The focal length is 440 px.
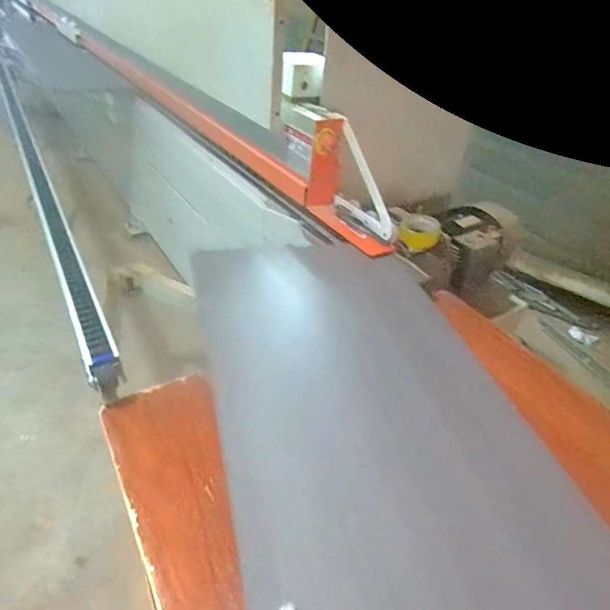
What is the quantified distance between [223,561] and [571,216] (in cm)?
221.0

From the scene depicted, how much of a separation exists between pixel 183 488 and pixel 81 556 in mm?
912

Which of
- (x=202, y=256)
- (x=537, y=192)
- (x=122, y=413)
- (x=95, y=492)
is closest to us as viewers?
(x=122, y=413)

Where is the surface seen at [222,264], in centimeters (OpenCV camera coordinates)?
(-15.9, -7.9, 85.3)

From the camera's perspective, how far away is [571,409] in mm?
809

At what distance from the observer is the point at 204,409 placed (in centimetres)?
67.2

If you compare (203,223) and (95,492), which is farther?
(203,223)

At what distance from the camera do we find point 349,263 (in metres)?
0.939

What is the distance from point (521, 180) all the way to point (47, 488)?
2363mm

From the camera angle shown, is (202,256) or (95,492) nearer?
(202,256)

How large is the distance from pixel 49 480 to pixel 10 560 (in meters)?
0.220

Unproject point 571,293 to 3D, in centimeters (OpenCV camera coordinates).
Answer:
(128.1, -5.5, 213.0)

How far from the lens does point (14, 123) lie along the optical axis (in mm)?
1581

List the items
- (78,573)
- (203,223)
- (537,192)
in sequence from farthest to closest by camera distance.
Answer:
(537,192) → (203,223) → (78,573)

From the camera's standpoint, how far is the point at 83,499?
133.6 cm

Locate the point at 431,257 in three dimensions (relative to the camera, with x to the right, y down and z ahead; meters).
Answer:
(0.319, -0.120, 1.117)

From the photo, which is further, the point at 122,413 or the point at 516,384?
the point at 516,384

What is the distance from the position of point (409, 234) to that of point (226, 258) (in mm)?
479

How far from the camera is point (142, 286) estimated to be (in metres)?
1.528

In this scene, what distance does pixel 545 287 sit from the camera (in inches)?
86.77

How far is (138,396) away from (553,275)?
6.967ft

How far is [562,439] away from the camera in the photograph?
31.92 inches

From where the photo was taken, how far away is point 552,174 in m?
2.131
